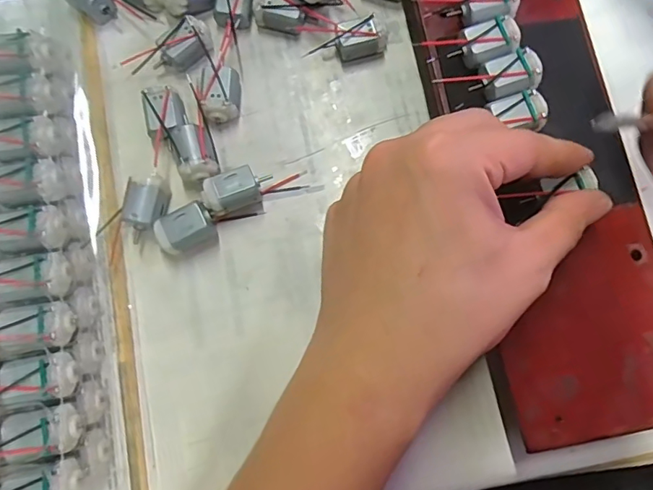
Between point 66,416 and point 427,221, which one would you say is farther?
point 66,416

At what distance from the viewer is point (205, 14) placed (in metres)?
0.275

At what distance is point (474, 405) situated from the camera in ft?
0.793

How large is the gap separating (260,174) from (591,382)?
0.188 m

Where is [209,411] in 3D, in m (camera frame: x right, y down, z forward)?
(-0.055, 0.079, 0.241)

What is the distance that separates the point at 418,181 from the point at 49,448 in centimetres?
18.4

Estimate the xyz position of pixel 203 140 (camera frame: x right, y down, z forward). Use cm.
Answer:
(-6.3, -5.3, 25.7)

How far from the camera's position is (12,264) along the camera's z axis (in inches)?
8.95

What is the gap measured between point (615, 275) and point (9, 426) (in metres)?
0.271

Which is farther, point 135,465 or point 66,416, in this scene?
point 135,465

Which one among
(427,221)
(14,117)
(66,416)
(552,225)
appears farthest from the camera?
(14,117)

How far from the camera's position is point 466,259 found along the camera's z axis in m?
0.165

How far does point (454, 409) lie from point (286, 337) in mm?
89

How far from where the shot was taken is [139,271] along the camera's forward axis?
0.258 metres

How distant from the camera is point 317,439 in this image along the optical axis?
0.541ft

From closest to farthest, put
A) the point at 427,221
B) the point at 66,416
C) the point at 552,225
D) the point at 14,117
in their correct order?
the point at 427,221 < the point at 552,225 < the point at 66,416 < the point at 14,117

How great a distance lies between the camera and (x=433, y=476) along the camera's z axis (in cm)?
23.3

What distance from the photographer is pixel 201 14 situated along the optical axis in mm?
274

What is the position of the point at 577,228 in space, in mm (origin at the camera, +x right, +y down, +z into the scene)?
(104, -7, 202)

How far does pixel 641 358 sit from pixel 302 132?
198 millimetres

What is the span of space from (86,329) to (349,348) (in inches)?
5.57

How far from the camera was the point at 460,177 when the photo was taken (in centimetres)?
16.5

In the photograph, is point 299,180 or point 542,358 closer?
point 542,358
